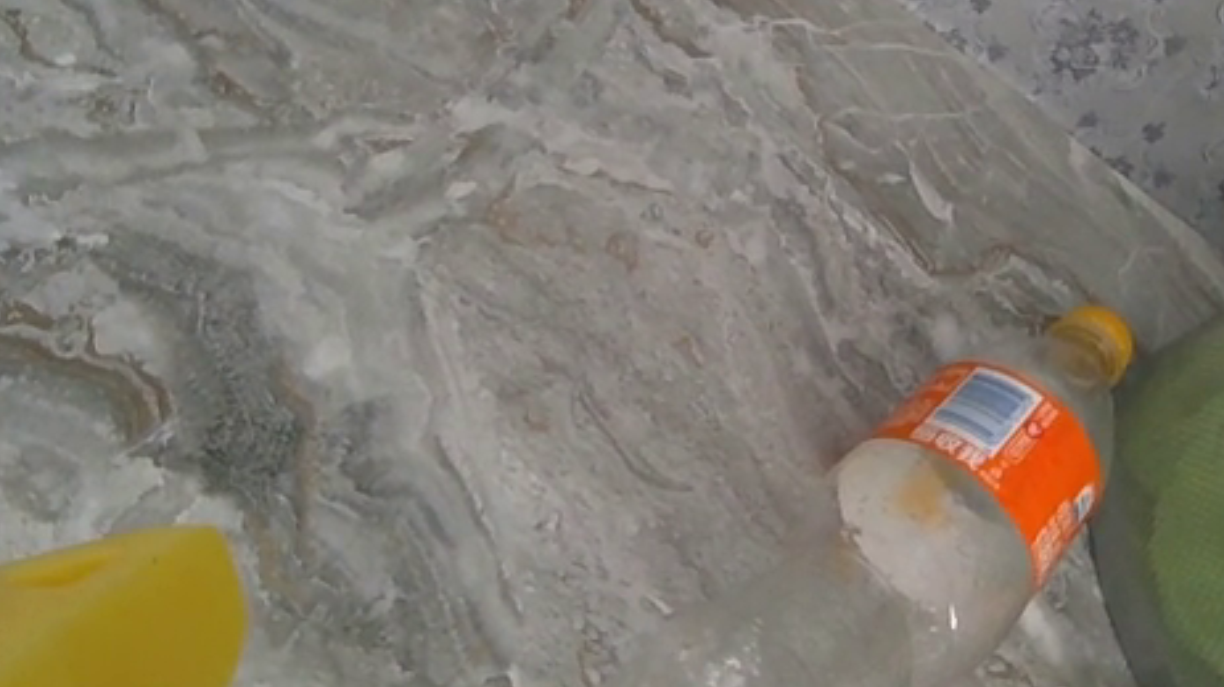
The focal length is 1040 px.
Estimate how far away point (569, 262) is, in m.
0.362
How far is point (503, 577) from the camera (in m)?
0.298
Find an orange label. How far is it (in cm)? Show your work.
Location: (984, 418)
Opposite edges: (930, 381), (1083, 524)
Span in the image = sqrt((1083 - 930)^2 + (524 - 381)^2) = 209 px
True span: about 6.4 cm
Distance = focal length * true span / span in the image = 1040 * 6.4 / 209 = 31.8 cm
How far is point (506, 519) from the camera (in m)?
0.307
